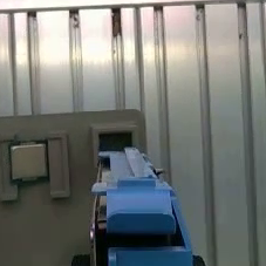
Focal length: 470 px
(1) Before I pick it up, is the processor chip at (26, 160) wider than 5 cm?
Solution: No
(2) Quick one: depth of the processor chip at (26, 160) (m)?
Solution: I'd estimate 0.420 m.
